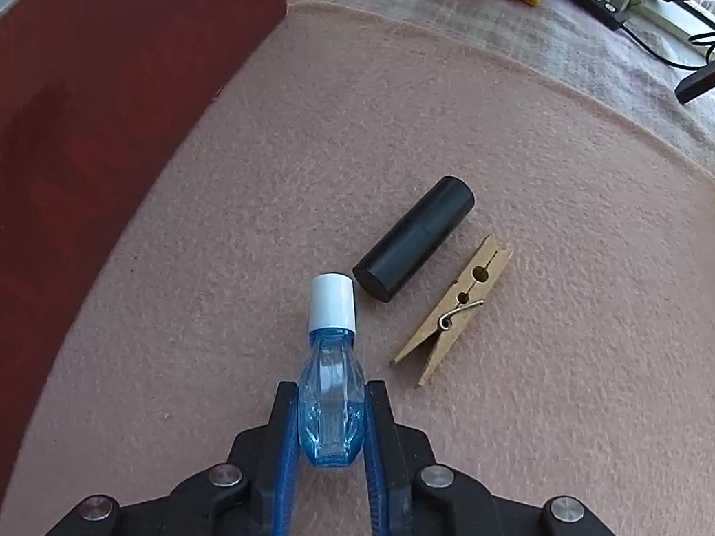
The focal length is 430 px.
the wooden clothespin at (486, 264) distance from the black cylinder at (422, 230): 2.6 centimeters.
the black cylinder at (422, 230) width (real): 1.6 centimeters.
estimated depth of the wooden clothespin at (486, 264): 14.0 centimeters.
